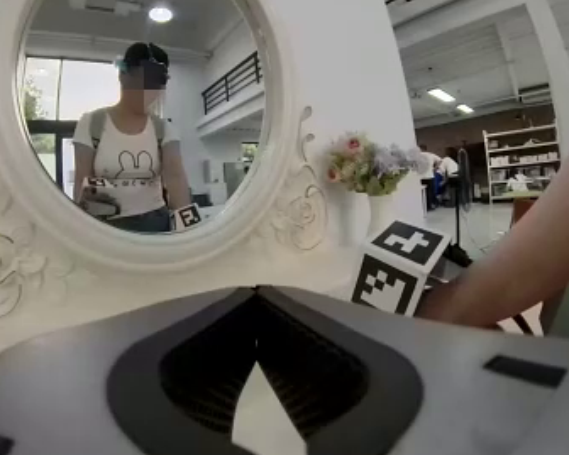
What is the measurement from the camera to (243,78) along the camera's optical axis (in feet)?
1.490

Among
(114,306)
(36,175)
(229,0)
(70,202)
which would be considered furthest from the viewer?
(229,0)

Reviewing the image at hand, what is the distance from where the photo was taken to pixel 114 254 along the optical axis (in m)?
0.301

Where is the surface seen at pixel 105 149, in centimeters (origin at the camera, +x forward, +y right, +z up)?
(30.8, -26.2, 10.3)

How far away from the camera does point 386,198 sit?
58.2cm

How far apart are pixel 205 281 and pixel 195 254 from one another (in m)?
0.057

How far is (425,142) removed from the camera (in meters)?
5.751

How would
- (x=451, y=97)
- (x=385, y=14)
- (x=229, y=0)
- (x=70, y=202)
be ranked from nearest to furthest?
(x=70, y=202)
(x=229, y=0)
(x=385, y=14)
(x=451, y=97)

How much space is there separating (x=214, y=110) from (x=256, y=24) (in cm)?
23.6

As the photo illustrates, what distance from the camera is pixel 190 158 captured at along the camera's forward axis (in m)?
0.404

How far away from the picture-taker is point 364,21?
732mm

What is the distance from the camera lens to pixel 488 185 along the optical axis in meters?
5.668

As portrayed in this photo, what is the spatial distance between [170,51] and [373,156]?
477 mm

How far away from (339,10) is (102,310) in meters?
0.964

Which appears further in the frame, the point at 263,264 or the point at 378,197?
the point at 378,197

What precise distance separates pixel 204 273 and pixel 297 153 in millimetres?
293

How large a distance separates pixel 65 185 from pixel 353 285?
367 millimetres

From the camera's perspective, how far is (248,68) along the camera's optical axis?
45.9 cm

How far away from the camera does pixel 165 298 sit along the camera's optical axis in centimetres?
37.1

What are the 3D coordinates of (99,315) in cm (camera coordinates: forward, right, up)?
(30.8, -24.9, -13.6)

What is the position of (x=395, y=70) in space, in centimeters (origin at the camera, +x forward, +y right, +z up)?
(89.3, 48.4, 62.4)

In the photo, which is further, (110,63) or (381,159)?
(381,159)

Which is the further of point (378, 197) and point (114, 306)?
point (378, 197)
